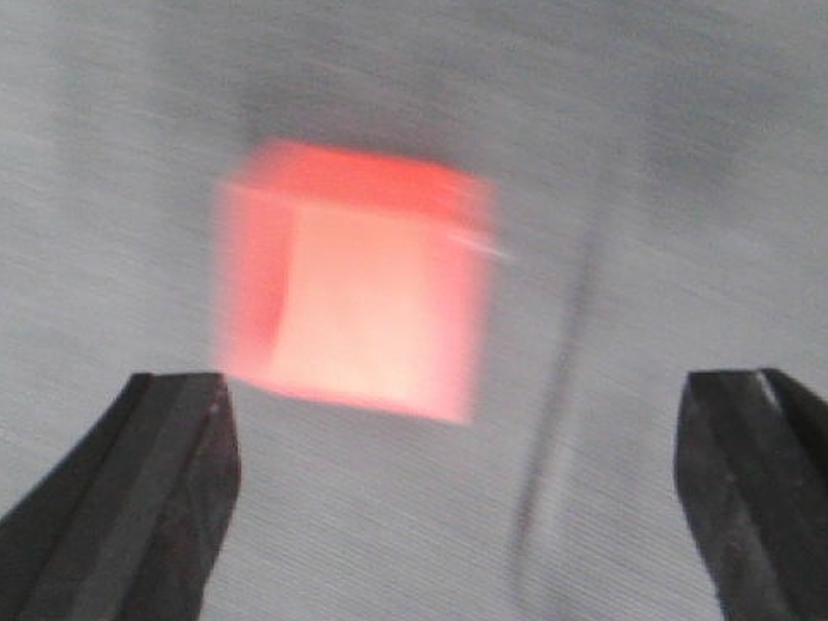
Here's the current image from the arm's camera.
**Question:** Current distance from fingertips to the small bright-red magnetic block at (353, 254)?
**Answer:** Approximately 4 cm.

